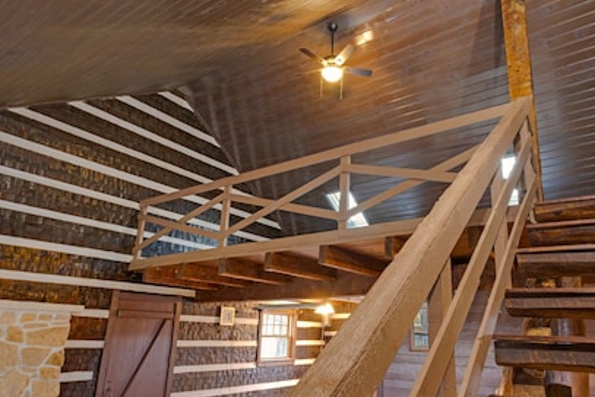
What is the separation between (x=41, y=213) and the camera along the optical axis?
5.29 meters

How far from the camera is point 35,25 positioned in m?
3.26

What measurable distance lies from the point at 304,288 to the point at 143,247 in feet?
7.07

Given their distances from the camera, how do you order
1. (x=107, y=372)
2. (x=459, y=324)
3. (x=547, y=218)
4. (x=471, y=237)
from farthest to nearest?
1. (x=107, y=372)
2. (x=471, y=237)
3. (x=547, y=218)
4. (x=459, y=324)

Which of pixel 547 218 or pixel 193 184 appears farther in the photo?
pixel 193 184

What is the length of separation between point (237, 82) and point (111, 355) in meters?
4.01

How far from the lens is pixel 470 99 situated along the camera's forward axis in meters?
5.39

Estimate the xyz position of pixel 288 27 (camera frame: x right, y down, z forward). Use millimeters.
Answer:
(-66, -1963, 5214)

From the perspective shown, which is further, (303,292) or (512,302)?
(303,292)

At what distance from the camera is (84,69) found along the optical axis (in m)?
4.64

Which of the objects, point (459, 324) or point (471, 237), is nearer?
point (459, 324)

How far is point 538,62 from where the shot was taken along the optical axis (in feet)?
15.6

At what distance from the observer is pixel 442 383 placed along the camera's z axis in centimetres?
101

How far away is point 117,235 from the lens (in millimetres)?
5878

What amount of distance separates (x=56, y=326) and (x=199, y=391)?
8.02 feet

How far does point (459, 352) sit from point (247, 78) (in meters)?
4.66

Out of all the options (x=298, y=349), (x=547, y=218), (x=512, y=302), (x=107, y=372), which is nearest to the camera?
(x=512, y=302)

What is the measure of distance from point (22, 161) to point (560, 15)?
6.00 metres

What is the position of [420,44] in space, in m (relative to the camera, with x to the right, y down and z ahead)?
(1.51, -1.86, 5.28)

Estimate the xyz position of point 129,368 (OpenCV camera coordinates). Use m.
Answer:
(-2.09, 2.17, 5.75)

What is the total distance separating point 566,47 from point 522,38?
1037 millimetres

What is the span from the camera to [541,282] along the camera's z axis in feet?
8.06

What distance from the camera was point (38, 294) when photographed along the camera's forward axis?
5138 millimetres
